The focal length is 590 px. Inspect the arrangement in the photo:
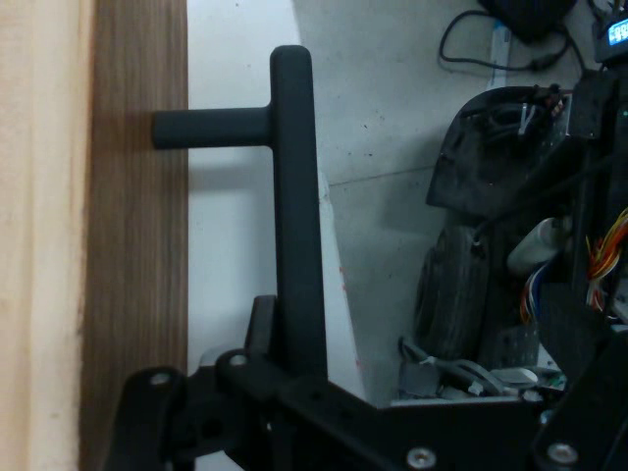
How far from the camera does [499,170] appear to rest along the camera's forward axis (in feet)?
2.217

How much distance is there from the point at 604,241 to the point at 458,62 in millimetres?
447

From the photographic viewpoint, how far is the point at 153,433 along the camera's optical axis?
10.9 centimetres

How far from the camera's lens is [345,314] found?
0.819 feet

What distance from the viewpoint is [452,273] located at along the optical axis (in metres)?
0.623

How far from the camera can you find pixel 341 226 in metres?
0.799

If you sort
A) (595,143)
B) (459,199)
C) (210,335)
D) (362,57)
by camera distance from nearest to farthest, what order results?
(210,335) < (595,143) < (459,199) < (362,57)

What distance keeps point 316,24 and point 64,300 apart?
0.816 metres

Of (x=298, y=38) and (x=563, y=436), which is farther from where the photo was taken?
(x=298, y=38)

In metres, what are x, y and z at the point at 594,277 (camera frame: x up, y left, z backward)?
(-0.035, -0.227, -0.486)

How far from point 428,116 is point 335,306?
2.075 ft

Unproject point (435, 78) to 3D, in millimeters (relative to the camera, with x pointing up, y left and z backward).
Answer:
(221, -171, -845)

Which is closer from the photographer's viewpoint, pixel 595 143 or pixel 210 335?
pixel 210 335

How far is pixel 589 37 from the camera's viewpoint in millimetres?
861

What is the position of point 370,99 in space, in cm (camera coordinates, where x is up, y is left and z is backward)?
(19.1, -7.9, -83.9)

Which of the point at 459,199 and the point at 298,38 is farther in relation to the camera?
the point at 459,199

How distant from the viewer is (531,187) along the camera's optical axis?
615mm

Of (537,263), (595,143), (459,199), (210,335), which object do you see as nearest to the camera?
(210,335)

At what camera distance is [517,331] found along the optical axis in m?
0.559

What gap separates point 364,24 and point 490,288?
1.462 feet

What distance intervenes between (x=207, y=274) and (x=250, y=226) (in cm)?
2.8

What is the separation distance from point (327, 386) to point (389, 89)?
769 millimetres

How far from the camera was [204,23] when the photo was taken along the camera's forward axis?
283 millimetres
